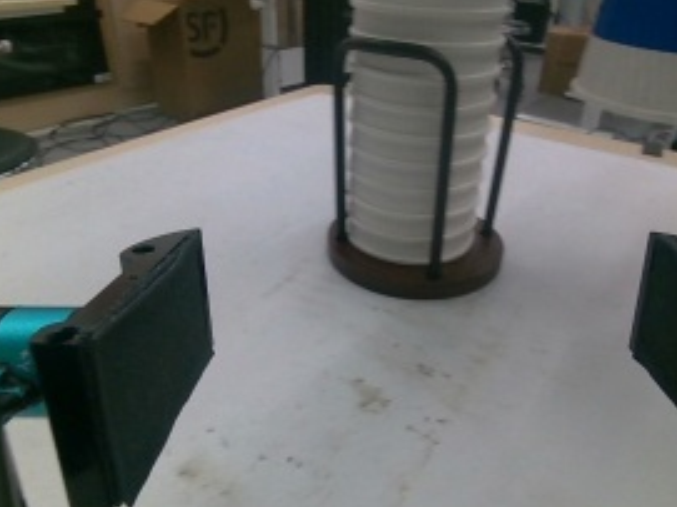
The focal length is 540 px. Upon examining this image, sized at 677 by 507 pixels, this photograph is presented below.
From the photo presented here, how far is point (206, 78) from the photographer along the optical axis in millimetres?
2467

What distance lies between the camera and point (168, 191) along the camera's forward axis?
413 mm

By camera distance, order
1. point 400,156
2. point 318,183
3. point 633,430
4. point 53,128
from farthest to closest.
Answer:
point 53,128 > point 318,183 > point 400,156 > point 633,430

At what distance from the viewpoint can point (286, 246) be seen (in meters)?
0.341

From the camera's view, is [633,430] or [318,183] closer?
[633,430]

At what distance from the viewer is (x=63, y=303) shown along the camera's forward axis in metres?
0.284

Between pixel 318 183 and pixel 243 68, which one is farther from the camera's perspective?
pixel 243 68

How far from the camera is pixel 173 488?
7.45 inches

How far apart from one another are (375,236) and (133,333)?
0.753 ft

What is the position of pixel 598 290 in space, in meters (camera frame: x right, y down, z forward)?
(0.149, 0.021, 0.301)

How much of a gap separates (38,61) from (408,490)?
2658 mm

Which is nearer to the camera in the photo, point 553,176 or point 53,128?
point 553,176

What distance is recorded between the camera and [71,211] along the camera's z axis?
378 mm

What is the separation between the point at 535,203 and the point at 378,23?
0.217 metres

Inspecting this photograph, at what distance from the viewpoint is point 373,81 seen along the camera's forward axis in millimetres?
263

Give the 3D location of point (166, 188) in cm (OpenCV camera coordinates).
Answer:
(-12.9, -4.9, 41.6)

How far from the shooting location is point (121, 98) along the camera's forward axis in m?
2.639

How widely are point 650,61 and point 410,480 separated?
16.9 cm

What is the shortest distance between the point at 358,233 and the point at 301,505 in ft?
0.527

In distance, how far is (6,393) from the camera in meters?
0.073

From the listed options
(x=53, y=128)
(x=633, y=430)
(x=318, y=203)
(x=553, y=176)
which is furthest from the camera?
(x=53, y=128)

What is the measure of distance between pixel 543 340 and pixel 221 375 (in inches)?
6.05

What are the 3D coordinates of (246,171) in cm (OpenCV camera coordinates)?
(-7.5, -6.8, 45.1)
